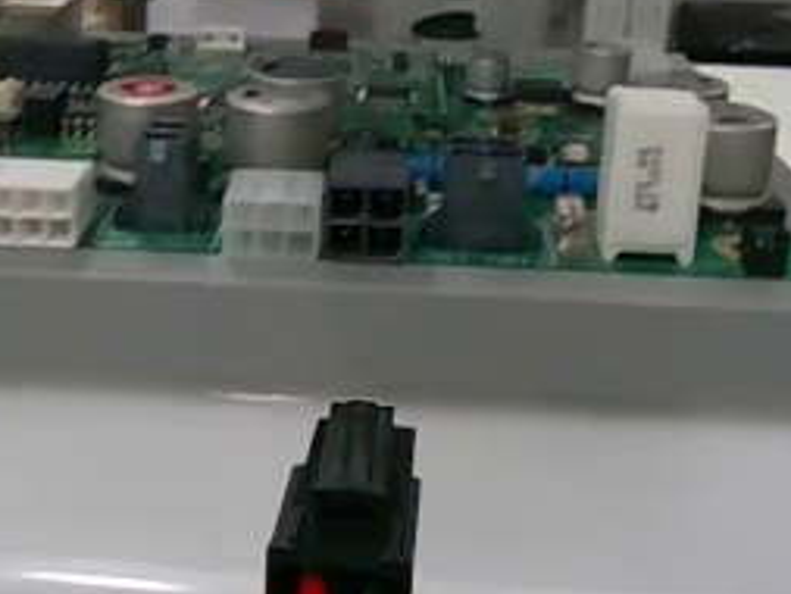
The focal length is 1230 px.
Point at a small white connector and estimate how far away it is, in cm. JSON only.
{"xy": [254, 214], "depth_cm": 18.9}
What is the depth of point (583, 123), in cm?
26.1
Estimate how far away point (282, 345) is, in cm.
18.4
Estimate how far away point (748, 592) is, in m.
0.189
